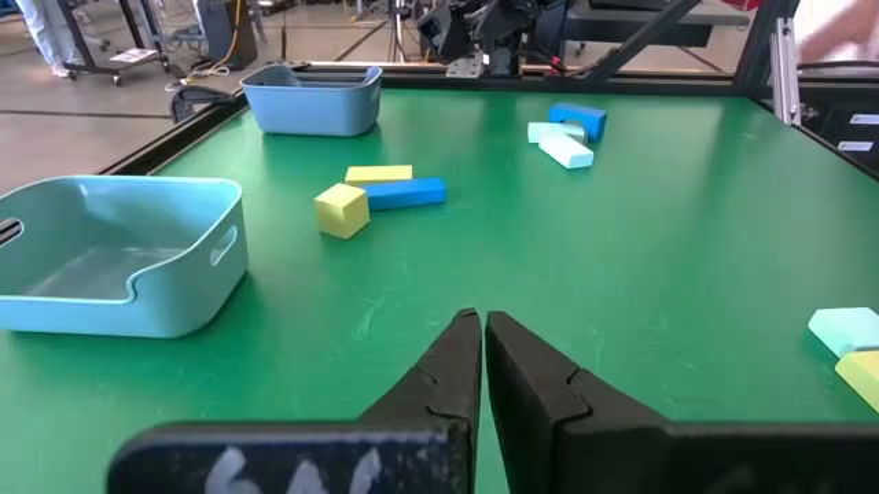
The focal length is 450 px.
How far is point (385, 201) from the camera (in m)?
0.448
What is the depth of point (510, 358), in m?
0.080
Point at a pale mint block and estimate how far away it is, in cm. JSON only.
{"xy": [843, 328], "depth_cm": 29.5}
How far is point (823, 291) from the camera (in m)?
0.363
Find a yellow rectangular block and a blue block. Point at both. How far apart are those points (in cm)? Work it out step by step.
Yellow rectangular block: at (339, 205), depth ≈ 40.0 cm
Blue block: at (422, 191), depth ≈ 45.6 cm
Gap in the image plane ≈ 7.4 cm
Depth gap = 45.6 - 40.0 = 5.6 cm
Total distance = √(gap in the image plane² + depth gap²) = √(7.4² + 5.6²) = 9.3 cm
